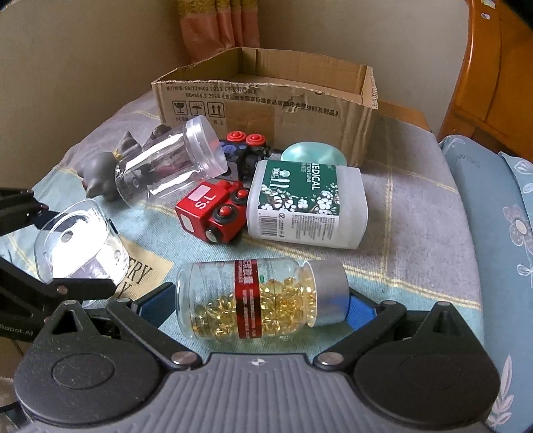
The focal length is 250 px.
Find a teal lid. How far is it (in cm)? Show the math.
Position in the image: (313, 155)
Opposite edges: (284, 150), (344, 155)
Size in pixels = √((344 - 284)² + (155 - 150)²) = 60 px
True size ≈ 5.1 cm
Depth = focal length × true size / size in pixels = 250 × 5.1 / 60 = 21.2 cm
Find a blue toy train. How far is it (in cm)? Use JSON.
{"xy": [243, 153], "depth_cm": 22.1}
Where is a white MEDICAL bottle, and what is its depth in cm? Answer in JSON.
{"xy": [306, 203], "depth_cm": 16.0}
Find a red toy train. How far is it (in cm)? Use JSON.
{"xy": [213, 213], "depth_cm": 17.5}
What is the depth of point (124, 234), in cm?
19.7
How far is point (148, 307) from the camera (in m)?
0.10
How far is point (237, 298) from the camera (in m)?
0.11
